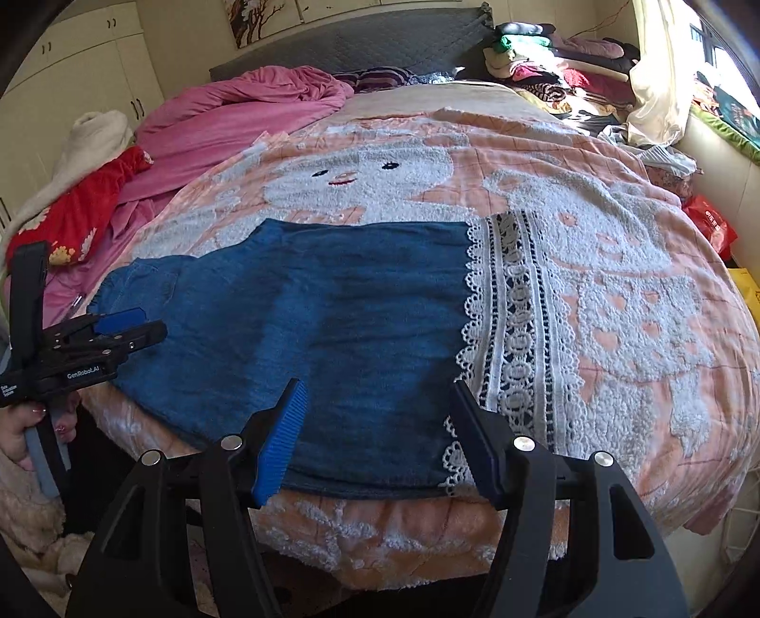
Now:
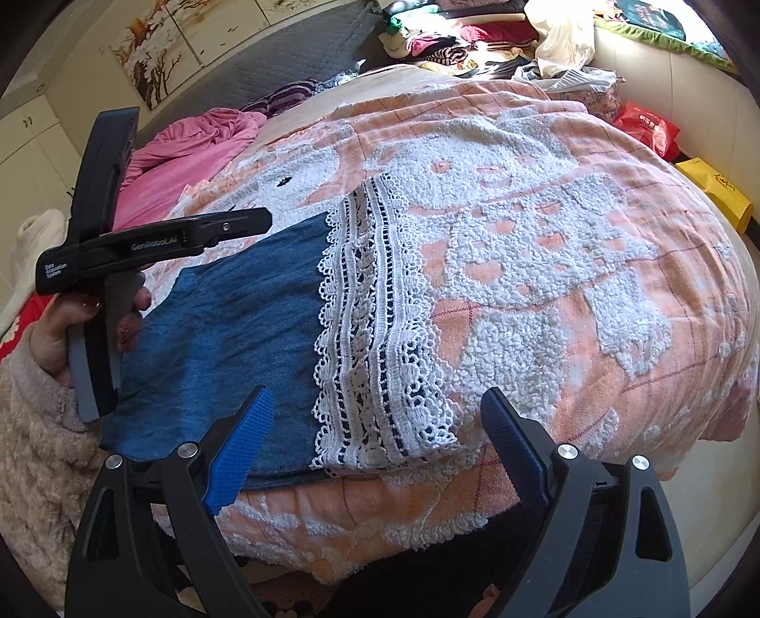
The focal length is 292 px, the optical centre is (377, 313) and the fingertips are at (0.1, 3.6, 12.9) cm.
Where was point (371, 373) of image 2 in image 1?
[536, 402]
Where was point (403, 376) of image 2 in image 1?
[569, 412]
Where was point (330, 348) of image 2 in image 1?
[477, 365]
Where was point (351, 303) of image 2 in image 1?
[502, 329]
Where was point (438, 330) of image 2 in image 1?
[577, 382]
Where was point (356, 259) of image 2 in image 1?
[507, 287]
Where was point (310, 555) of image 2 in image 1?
[360, 562]
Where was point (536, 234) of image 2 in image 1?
[641, 318]
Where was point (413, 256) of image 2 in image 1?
[563, 306]
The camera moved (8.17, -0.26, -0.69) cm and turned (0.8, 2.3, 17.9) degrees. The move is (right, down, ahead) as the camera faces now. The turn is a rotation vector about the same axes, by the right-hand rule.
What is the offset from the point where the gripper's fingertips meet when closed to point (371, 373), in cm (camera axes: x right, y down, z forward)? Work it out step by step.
Match in image 1: (536, 402)
Lens distortion: too large to triangulate
Estimated depth ~ 12.4 cm
Right of the camera = (x - centre x) * depth / focal length = (371 - 377) * 12.4 / 292 = -0.3 cm
Down from the camera = (y - centre y) * depth / focal length = (373 - 313) * 12.4 / 292 = 2.5 cm
Offset = (right, down, depth) - fingertips = (-0.3, 2.5, 12.4) - (0.1, 3.6, 12.9) = (-0.4, -1.1, -0.5) cm
Is that point where the fingertips would close? maybe
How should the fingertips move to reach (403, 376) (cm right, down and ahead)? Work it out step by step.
Match in image 1: (569, 412)
Lens distortion: too large to triangulate
Estimated depth ~ 11.4 cm
Right of the camera = (x - centre x) * depth / focal length = (403 - 377) * 11.4 / 292 = 1.0 cm
Down from the camera = (y - centre y) * depth / focal length = (376 - 313) * 11.4 / 292 = 2.5 cm
Offset = (right, down, depth) - fingertips = (1.0, 2.5, 11.4) - (0.1, 3.6, 12.9) = (0.9, -1.1, -1.5) cm
Is that point where the fingertips would close? maybe
